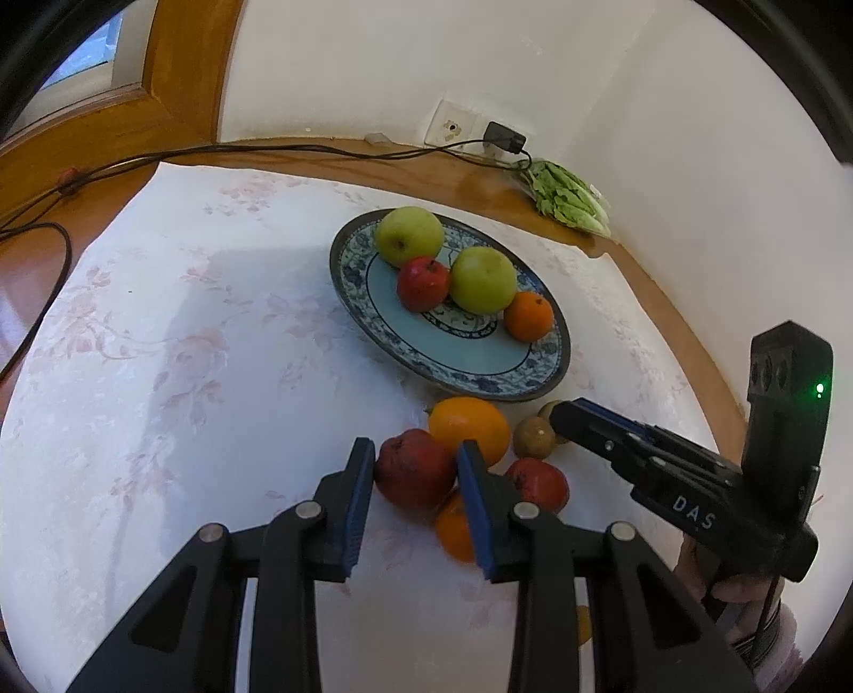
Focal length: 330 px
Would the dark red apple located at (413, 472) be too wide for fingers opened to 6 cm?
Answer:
No
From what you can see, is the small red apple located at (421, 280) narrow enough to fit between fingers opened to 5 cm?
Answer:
Yes
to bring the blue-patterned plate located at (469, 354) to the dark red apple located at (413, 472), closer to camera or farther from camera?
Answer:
Closer
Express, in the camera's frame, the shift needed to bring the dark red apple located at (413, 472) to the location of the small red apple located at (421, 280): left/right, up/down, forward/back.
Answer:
Right by 0.4 cm / up by 8.6 cm / forward by 6.7 cm
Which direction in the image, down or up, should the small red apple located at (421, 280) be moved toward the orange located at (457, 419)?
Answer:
Down
